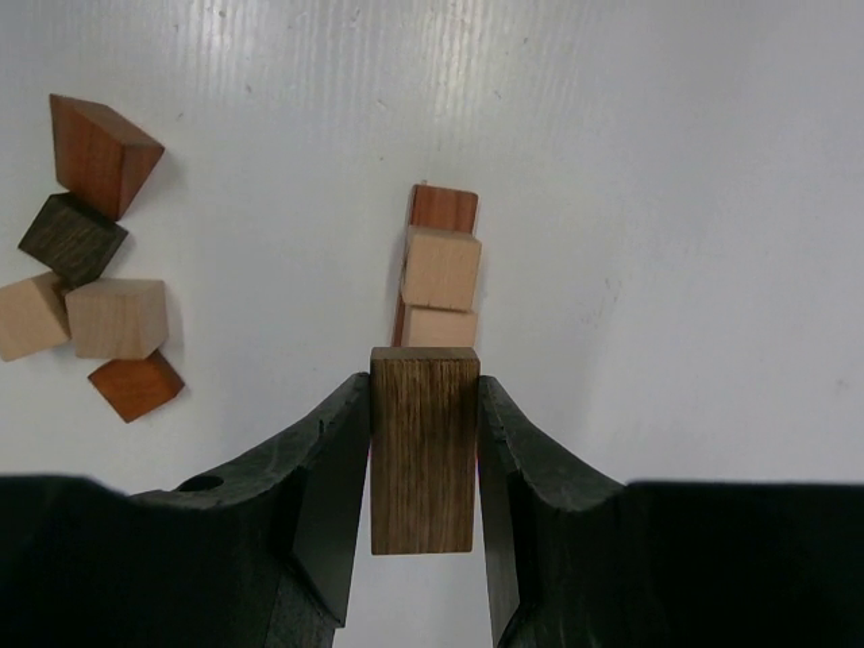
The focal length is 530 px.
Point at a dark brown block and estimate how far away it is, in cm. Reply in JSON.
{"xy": [70, 236], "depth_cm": 22.9}
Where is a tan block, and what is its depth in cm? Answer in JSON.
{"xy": [34, 323], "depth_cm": 22.3}
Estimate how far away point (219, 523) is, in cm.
5.1
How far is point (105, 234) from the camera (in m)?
0.231
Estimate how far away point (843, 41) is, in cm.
25.8
